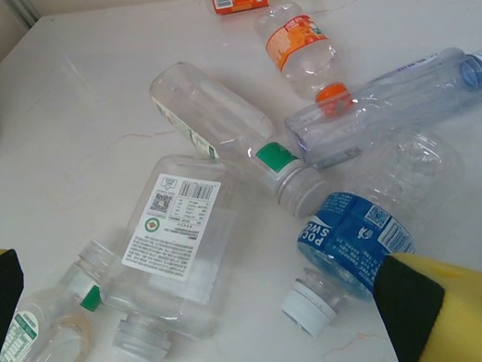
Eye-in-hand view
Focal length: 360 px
The orange-label bottle seen at 300,32 relative to the end effector axis, up/down, as seen from the wrist camera (millimeters)?
2 mm up
Where is the orange-label bottle seen at 300,32 left-right relative to the gripper fingers, and how far (millimeters)?
108 mm right
gripper pushed 230 mm where it points... still short of the orange-label bottle seen at 300,32?
Yes
